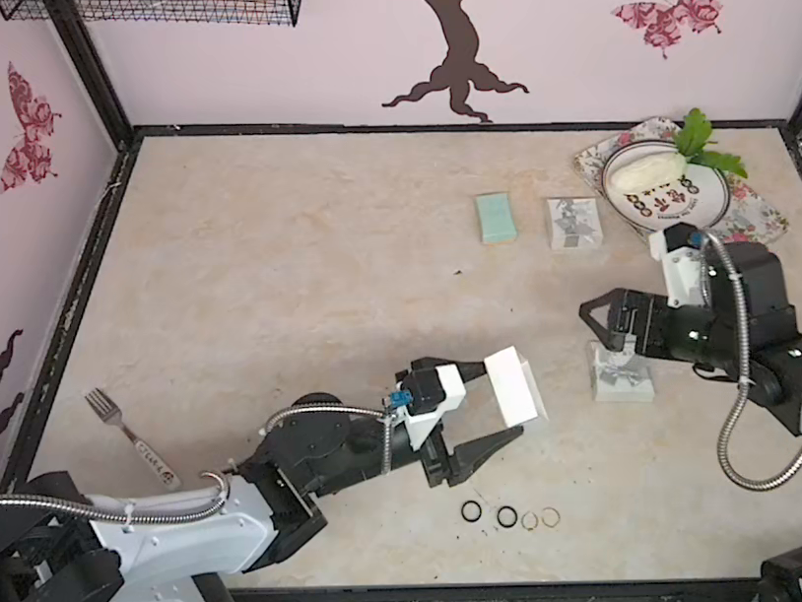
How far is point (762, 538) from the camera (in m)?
0.816
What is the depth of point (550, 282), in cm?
104.6
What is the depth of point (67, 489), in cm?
47.4
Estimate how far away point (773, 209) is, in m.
1.107
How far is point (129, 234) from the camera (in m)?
1.095
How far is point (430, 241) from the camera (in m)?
1.089
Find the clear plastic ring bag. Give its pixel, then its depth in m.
(574, 224), 1.056 m
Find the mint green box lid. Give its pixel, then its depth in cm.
(496, 222), 107.4 cm
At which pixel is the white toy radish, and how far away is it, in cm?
(693, 142), 116.1 cm
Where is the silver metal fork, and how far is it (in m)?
(106, 408), 0.912 m
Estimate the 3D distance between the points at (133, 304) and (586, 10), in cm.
80.9
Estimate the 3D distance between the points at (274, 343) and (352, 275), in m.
0.150
